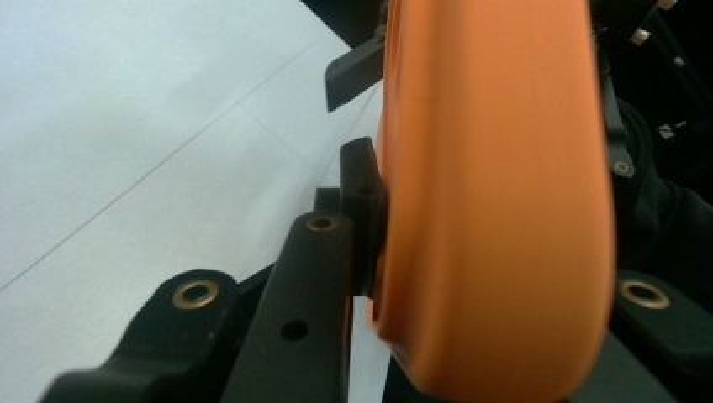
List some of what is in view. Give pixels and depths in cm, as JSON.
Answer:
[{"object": "case", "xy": [496, 193], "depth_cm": 5.2}]

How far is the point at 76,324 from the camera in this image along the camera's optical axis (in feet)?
0.51

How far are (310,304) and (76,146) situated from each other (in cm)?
20.0

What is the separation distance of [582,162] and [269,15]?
41.6 cm

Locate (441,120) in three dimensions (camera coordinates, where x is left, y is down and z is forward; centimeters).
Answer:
(-1.4, -1.3, 5.7)

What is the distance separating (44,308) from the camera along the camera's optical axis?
15.2 cm

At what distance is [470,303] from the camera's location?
52 mm

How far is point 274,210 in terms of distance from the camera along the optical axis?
26.0 cm

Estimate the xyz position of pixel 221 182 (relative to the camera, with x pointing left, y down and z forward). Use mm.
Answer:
(89, -12, 242)

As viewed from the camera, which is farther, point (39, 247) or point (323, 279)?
point (39, 247)

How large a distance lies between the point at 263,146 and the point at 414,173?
241mm

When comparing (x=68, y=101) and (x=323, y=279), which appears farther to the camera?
(x=68, y=101)

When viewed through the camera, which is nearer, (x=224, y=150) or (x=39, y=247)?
(x=39, y=247)

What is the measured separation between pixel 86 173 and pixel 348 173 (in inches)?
6.56

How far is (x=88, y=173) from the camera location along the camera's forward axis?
7.50 inches

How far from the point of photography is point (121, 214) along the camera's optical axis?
191mm

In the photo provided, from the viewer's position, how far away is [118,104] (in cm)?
22.3

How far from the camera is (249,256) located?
0.747 ft
